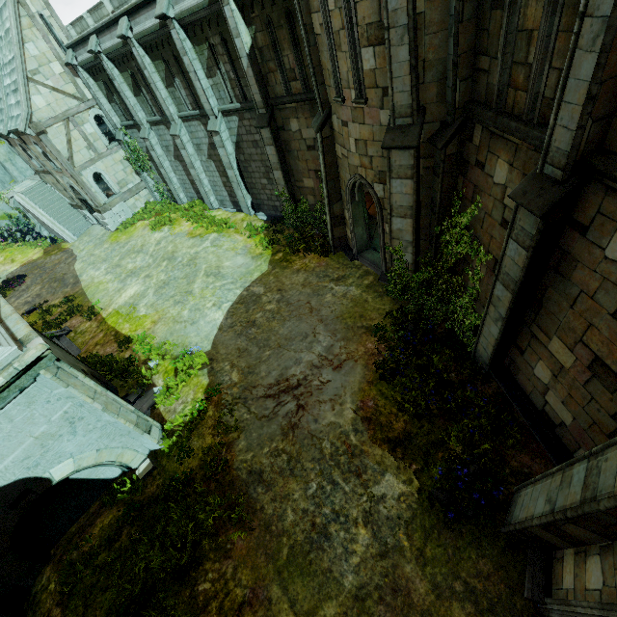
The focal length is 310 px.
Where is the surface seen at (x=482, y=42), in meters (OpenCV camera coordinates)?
(3.58, -5.47, 6.36)

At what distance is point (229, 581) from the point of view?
7.01 meters

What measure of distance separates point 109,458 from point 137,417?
1205mm

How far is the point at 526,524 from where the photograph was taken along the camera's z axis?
17.8 ft

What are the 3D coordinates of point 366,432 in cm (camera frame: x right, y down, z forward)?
(162, 345, 859)

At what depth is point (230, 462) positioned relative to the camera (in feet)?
28.5

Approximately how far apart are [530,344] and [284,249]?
11463 mm

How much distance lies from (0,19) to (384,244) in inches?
1053

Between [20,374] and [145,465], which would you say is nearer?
[20,374]

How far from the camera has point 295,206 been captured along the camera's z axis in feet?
54.6

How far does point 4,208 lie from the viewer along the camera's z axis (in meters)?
30.8

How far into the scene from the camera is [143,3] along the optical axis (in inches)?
534

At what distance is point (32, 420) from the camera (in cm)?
691

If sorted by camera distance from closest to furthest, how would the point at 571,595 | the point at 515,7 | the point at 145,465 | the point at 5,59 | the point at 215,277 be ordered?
the point at 571,595 < the point at 515,7 < the point at 145,465 < the point at 215,277 < the point at 5,59

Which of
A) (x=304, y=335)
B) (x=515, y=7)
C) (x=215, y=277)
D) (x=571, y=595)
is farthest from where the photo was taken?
(x=215, y=277)

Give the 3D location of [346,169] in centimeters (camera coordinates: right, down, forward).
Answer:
(137, -502, 1112)

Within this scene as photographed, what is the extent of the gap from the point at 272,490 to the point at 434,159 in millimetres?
10003

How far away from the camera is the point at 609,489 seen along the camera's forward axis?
3629mm

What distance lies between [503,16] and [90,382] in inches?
462

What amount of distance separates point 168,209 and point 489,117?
2157cm

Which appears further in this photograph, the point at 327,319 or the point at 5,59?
the point at 5,59

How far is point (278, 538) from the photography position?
7.52m

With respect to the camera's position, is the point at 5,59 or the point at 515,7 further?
the point at 5,59
